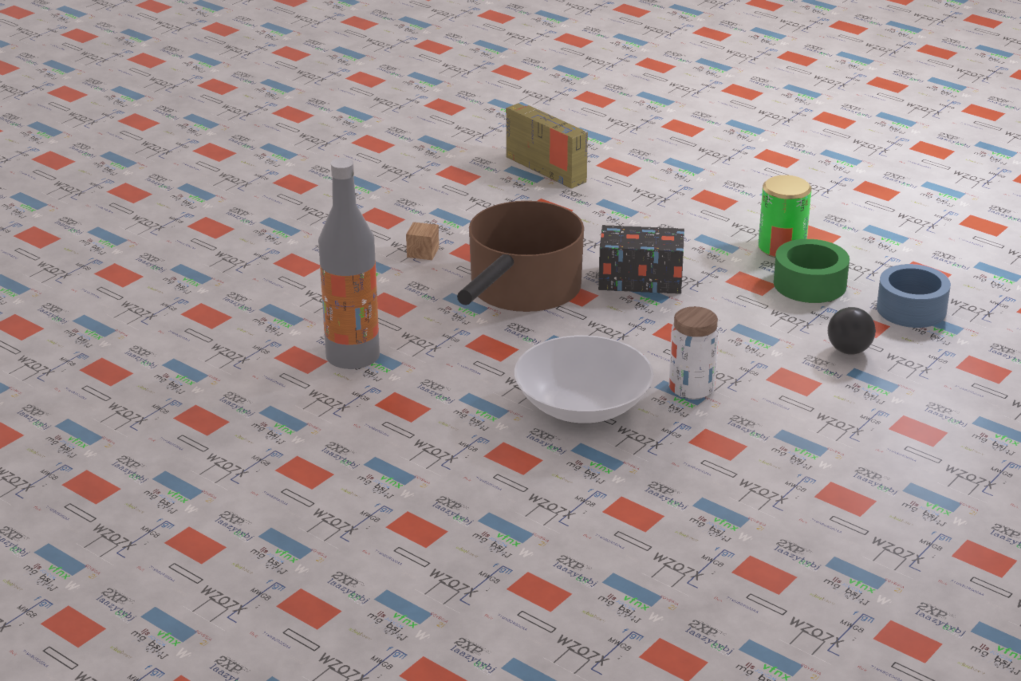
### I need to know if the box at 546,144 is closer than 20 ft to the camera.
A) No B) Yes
B) Yes

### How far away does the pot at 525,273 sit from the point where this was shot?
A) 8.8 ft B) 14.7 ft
A) 8.8 ft

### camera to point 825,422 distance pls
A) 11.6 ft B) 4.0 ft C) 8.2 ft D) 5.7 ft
C) 8.2 ft

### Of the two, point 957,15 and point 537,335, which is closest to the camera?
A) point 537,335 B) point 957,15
A) point 537,335

